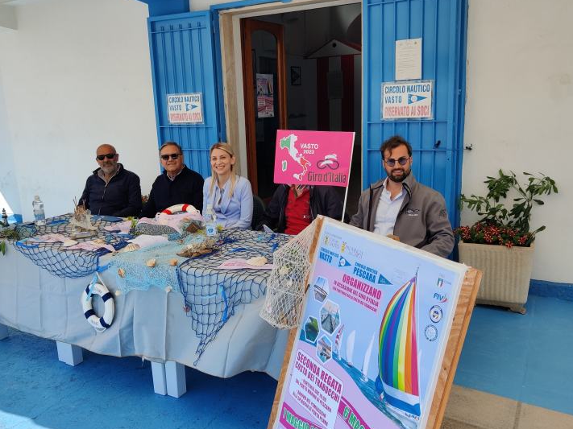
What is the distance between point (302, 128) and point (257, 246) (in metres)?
7.01

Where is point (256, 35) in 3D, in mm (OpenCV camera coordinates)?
(-347, -2071, 5912)

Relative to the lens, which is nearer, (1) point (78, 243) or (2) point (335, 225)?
(2) point (335, 225)

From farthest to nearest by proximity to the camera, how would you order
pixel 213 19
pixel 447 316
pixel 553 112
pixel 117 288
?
pixel 213 19 > pixel 553 112 > pixel 117 288 > pixel 447 316

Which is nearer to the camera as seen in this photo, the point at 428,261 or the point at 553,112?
the point at 428,261

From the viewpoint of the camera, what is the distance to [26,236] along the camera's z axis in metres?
3.31

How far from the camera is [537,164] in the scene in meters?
3.93

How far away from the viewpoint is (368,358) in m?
1.73

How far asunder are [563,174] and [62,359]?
376 cm

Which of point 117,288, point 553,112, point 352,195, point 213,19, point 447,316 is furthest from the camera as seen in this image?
point 352,195

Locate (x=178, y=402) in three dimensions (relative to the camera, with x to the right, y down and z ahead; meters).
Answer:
(-0.59, 1.02, 2.75)

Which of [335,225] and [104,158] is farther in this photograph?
[104,158]

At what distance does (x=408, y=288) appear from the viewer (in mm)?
1621

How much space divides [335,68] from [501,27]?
6.09 meters

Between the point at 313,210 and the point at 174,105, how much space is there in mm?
2323

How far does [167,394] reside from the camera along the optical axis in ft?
9.28

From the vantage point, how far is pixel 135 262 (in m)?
2.66

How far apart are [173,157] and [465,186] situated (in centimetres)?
240

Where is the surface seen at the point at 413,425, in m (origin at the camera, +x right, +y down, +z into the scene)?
(0.39, 0.65, 1.57)

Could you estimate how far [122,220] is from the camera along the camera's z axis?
147 inches

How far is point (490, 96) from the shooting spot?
13.1 ft

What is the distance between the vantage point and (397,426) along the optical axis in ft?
5.32

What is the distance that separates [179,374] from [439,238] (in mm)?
1647
